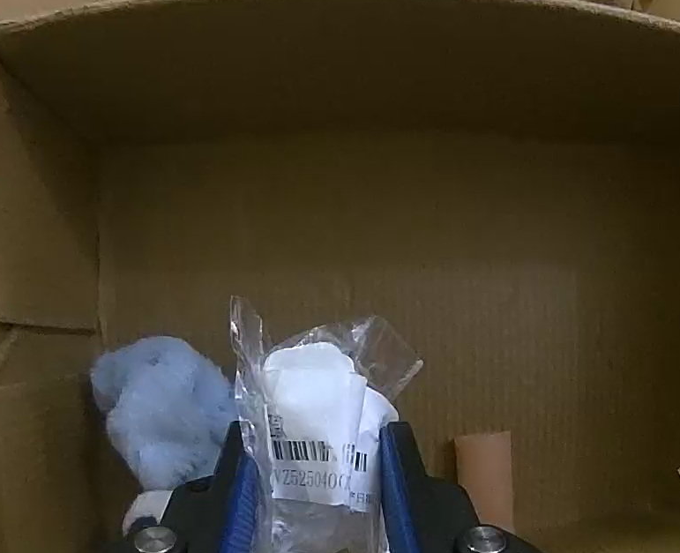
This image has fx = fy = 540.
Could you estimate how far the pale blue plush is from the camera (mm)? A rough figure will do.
The distance from the camera to the pale blue plush is 154 millimetres.

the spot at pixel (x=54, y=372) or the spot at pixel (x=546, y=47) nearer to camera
In this photo, of the spot at pixel (x=54, y=372) and the spot at pixel (x=546, y=47), the one closer to the camera is the spot at pixel (x=546, y=47).

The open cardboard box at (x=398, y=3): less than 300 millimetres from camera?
yes

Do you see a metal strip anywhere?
no

